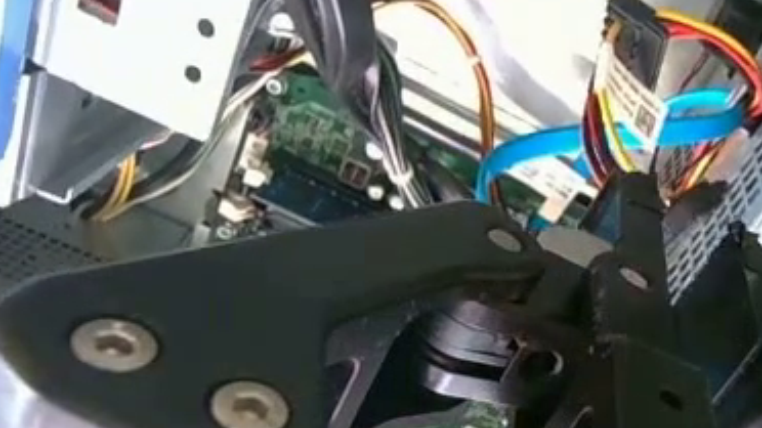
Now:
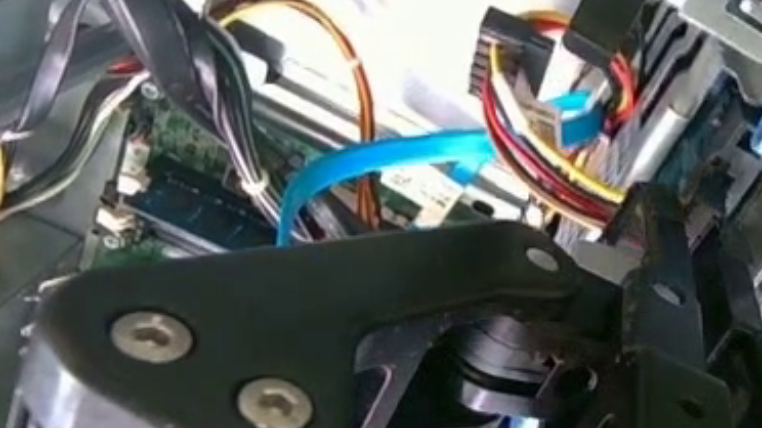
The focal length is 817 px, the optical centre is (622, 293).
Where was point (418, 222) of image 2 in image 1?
[540, 211]
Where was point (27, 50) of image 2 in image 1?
hidden
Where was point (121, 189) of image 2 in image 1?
[247, 181]
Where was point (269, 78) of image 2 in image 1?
hidden
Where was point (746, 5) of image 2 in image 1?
out of view
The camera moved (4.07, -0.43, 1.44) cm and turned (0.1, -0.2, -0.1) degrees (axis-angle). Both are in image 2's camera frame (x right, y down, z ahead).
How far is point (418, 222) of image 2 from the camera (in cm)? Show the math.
In image 1: (540, 211)
Lens distortion: small
Corrected for the turn = (540, 211) rotated by (-0.1, 0.2, 0.1) degrees = (543, 212)
Disparity in x = 543 − 418 = 125 px
Pixels from centre = 543 − 622 = -79 px
Depth = (focal length × move right − pixels from centre × move ahead) / disparity = (817 × 4.07 − (-79) × 1.44) / 125 = (3325.19 − (-113.76)) / 125 = 3438.95 / 125 = 27.5 cm
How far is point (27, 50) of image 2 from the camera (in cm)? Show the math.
In image 1: hidden, so can't triangulate
Estimated depth ≈ 21.4 cm
